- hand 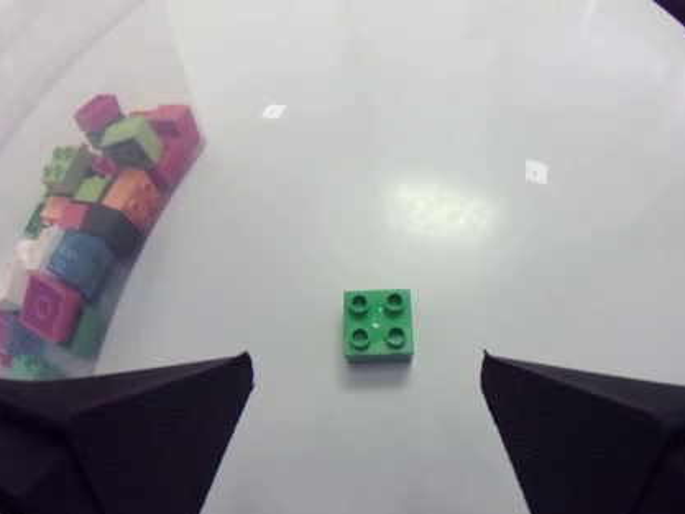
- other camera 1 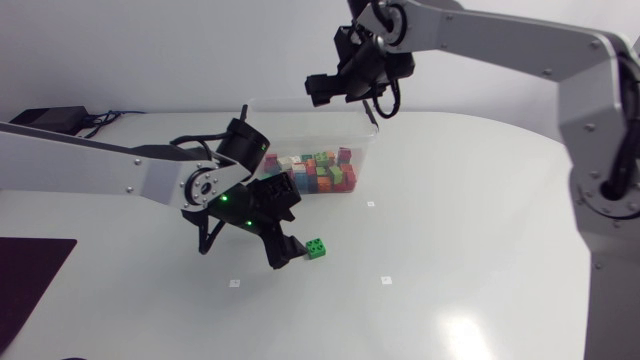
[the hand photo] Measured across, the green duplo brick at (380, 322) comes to 3.1 centimetres.
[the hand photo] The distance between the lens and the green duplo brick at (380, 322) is 17.0 centimetres.
